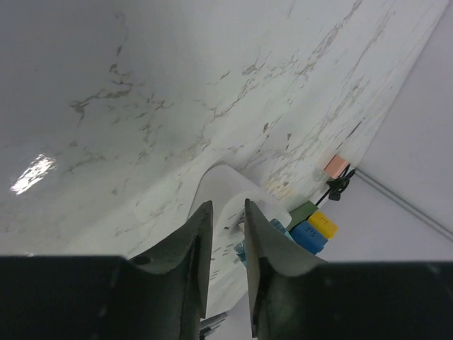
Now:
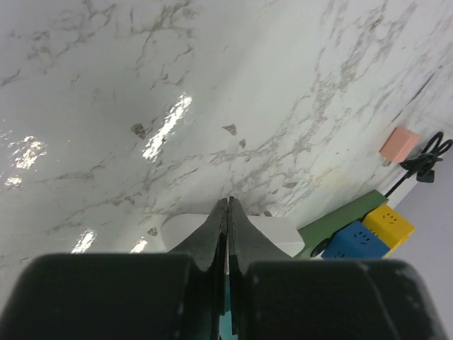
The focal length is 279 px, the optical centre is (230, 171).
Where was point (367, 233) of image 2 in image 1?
[313, 229]
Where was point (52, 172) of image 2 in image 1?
[229, 143]
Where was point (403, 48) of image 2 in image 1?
[358, 103]
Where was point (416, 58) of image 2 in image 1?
[359, 110]
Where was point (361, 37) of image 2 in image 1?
[349, 93]
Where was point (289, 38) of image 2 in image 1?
[330, 88]
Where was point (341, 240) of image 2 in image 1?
[299, 232]
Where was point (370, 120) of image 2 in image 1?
[330, 145]
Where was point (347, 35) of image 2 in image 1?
[346, 91]
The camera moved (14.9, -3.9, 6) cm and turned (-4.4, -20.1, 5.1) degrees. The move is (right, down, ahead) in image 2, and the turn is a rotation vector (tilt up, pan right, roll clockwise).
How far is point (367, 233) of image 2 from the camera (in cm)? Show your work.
Match in image 1: (313, 229)
Lens distortion: small
With the camera's turn undone = (313, 229) rotated by (4.4, 20.1, -5.1) degrees = (441, 202)
Shift in x = 441 − 367 = 74 px
Pixels from centre = 441 − 230 = 211 px
Depth = (focal length × move right − pixels from centre × move ahead) / shift = (279 × 14.9 − 211 × 6) / 74 = (4157.1 − 1266) / 74 = 2891.1 / 74 = 39.1 cm
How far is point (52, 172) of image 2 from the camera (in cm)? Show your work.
Match in image 1: (229, 143)
Lens distortion: small
With the camera's turn undone = (229, 143) rotated by (4.4, 20.1, -5.1) degrees = (328, 114)
Shift in x = 328 − 52 = 276 px
Pixels from centre = 328 − 230 = 98 px
Depth = (focal length × move right − pixels from centre × move ahead) / shift = (279 × 14.9 − 98 × 6) / 276 = (4157.1 − 588) / 276 = 3569.1 / 276 = 12.9 cm
